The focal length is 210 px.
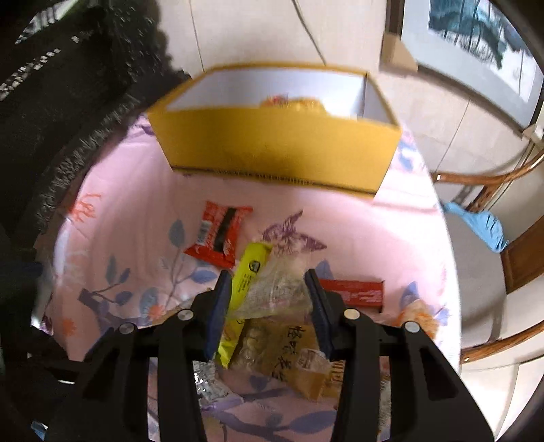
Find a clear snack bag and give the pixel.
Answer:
(277, 289)

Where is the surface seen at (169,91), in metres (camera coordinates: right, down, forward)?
(-0.269, -0.352, 0.435)

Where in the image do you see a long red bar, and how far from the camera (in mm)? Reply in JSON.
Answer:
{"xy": [353, 292], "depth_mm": 193}

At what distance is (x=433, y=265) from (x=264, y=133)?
0.892 ft

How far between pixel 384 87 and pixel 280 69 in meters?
0.302

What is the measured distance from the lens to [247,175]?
296 mm

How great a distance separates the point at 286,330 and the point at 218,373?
8.9 centimetres

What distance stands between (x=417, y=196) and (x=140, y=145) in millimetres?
572

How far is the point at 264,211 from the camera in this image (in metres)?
0.273

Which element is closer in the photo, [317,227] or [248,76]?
[317,227]

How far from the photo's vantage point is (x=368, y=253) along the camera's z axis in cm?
23.1

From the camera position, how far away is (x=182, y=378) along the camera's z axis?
4.4 cm

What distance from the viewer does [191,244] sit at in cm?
25.2

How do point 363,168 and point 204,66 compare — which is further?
point 204,66

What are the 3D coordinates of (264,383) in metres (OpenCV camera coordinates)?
(-0.005, 0.158, 0.161)

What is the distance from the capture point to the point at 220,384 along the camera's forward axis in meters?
0.148

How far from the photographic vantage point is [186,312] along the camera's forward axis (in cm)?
7.5

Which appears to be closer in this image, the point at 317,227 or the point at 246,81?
the point at 317,227

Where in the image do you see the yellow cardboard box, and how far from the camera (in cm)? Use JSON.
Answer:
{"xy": [278, 149], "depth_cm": 24.1}

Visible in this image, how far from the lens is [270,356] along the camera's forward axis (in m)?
0.152

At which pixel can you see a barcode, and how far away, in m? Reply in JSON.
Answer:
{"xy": [203, 232], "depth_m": 0.236}

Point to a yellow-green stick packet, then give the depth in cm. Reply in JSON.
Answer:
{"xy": [250, 272], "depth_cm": 20.0}
